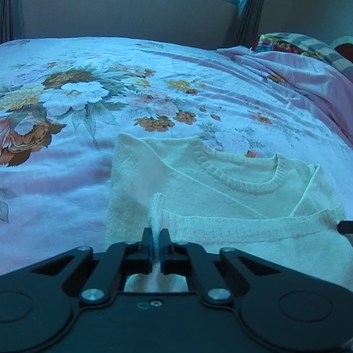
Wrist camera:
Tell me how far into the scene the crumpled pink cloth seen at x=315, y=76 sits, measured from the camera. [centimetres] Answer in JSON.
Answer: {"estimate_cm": 62.6}
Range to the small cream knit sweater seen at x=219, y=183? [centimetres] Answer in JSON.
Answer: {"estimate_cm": 26.8}
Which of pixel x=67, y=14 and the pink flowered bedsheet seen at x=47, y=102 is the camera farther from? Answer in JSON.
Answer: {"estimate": "pixel x=67, y=14"}
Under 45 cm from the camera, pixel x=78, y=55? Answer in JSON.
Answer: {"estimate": false}
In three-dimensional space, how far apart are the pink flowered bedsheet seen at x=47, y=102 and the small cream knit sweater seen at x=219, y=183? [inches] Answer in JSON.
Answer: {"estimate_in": 12.7}
